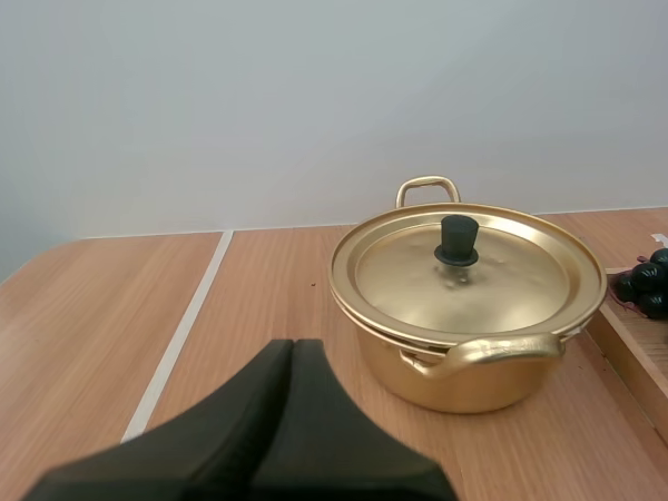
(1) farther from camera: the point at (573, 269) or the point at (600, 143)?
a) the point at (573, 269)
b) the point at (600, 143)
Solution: b)
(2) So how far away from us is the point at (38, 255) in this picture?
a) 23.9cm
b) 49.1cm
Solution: b)
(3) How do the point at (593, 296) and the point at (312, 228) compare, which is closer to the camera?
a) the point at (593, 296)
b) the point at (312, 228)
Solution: a)
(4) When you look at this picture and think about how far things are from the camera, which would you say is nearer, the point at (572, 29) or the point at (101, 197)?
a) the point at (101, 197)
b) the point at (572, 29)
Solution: b)
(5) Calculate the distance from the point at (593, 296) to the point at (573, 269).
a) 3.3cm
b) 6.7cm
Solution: a)
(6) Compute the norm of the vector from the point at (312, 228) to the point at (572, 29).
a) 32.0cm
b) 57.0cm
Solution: a)
